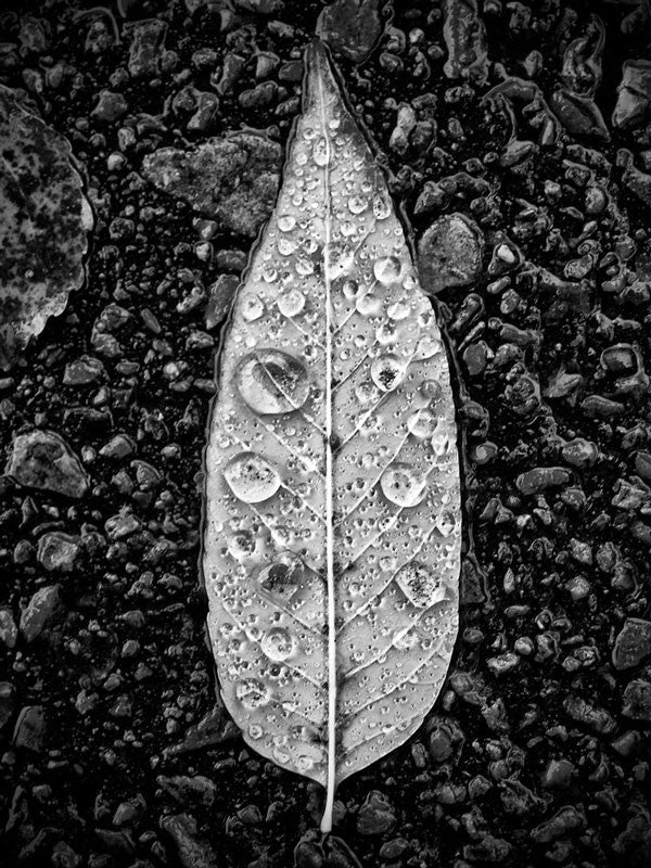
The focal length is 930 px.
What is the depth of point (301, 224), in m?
0.091
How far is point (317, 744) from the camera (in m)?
0.093
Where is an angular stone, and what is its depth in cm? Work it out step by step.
Pixel: (222, 178)
Opposite edges: (142, 166), (277, 186)
Size in the image = √((277 - 142)² + (186 - 166)²) = 136 px
Real size ≈ 1.5 cm
Depth = focal length × real size / size in the image = 930 × 1.5 / 136 = 10.3 cm
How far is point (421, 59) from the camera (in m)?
0.104
